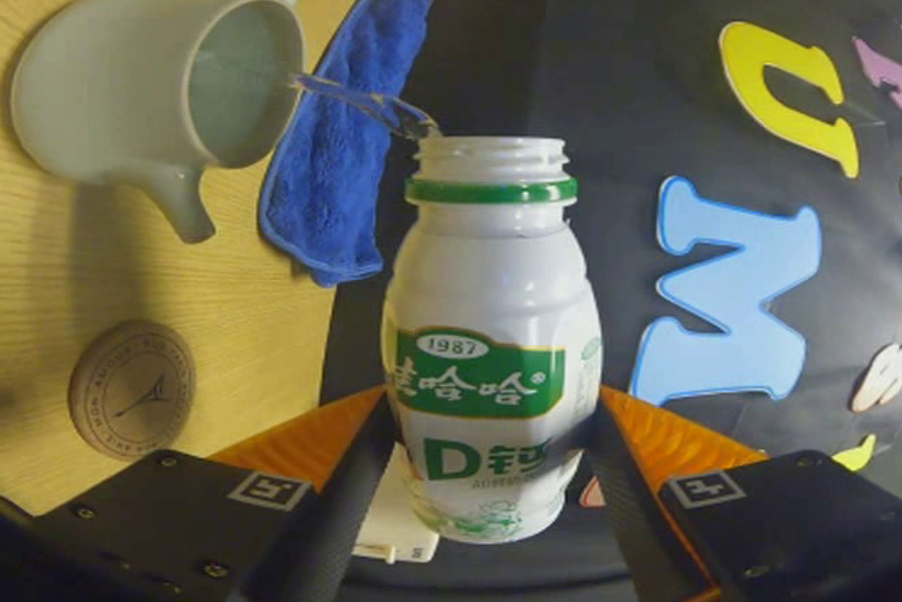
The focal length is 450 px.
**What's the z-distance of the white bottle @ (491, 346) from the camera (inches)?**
roughly 3.9 in

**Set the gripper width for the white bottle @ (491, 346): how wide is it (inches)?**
roughly 2.2 in

